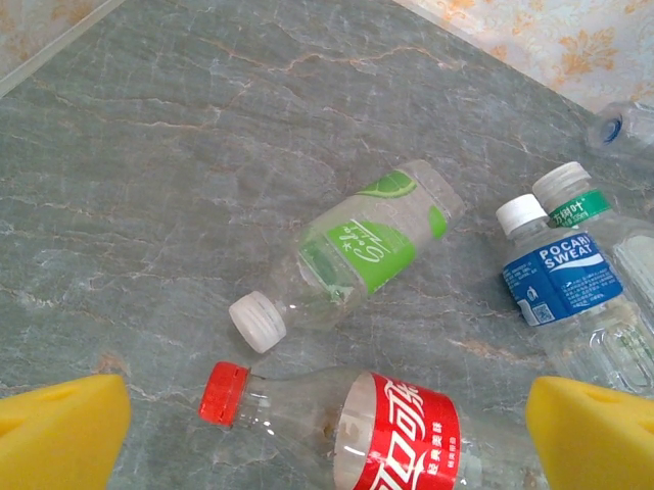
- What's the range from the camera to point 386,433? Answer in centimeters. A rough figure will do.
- 19 centimeters
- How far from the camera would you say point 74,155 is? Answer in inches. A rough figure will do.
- 11 inches
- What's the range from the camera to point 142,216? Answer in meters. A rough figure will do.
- 0.27 meters
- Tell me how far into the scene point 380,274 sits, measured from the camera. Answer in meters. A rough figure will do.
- 0.23 meters
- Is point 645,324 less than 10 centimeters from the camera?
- no
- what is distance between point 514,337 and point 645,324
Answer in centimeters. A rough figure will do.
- 8 centimeters
